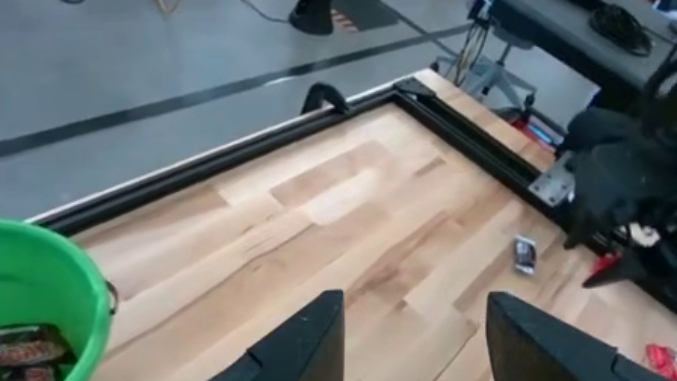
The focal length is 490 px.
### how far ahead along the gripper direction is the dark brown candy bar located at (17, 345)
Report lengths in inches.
Around 8.5 inches to go.

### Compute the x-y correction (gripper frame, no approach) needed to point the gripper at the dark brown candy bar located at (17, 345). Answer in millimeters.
It's 279 millimeters to the left and 153 millimeters down in the gripper's frame.

